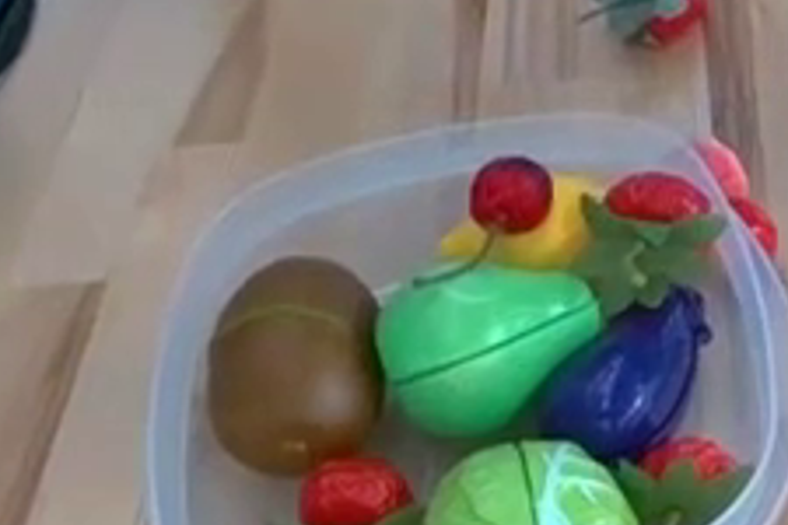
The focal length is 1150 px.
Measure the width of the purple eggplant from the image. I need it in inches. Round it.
1 inch

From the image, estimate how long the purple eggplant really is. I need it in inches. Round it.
2 inches

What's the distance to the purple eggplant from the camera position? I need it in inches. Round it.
11 inches

